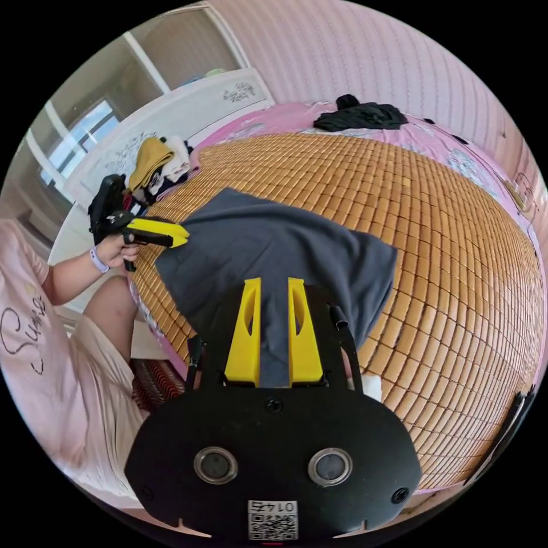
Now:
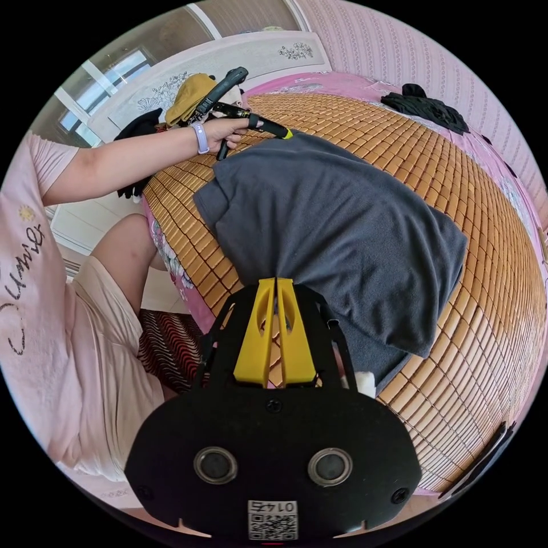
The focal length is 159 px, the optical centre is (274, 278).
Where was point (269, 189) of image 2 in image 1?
[208, 249]
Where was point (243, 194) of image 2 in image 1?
[190, 256]
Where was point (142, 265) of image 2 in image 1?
[127, 320]
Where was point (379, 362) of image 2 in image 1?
hidden
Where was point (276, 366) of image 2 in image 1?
hidden
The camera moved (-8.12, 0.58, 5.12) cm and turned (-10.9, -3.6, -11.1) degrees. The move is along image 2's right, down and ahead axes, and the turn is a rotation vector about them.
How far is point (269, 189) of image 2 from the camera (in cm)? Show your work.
Same point in image 1: (208, 249)
Lens distortion: too large to triangulate
Depth by eye ~ 22.1 cm
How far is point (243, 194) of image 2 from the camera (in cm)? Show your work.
Same point in image 1: (190, 256)
Lens distortion: too large to triangulate
Depth by eye ~ 23.0 cm
